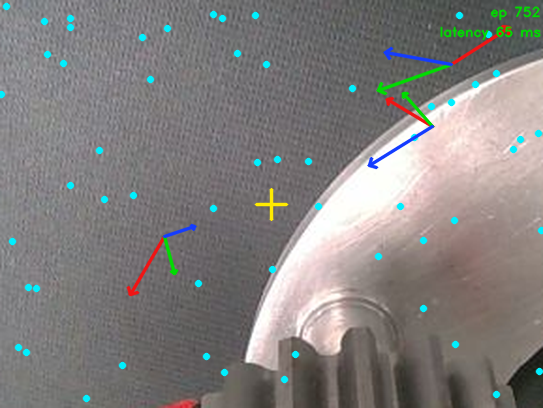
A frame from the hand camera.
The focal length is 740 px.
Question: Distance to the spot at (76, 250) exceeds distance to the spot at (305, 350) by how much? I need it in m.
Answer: 0.040

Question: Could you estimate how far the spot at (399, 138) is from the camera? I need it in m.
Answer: 0.111

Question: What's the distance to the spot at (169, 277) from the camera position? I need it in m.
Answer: 0.128

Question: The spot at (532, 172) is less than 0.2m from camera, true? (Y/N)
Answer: Y

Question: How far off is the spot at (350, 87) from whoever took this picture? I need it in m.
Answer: 0.118

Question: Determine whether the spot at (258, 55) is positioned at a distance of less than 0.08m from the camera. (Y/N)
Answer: N

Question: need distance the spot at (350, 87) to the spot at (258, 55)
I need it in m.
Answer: 0.015

